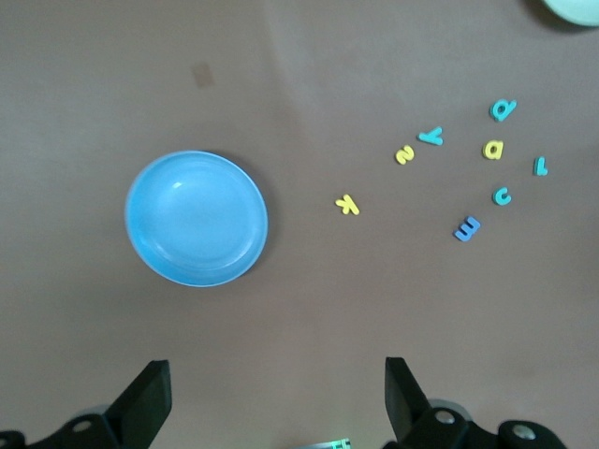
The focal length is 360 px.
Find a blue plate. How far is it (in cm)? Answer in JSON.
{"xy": [197, 219], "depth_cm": 53.1}
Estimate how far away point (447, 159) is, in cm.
52.5
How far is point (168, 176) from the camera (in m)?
0.509
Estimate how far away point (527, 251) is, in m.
0.567
